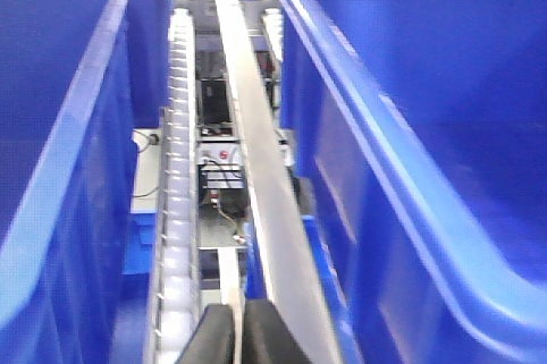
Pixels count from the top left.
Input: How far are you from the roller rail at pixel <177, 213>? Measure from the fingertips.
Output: 389 millimetres
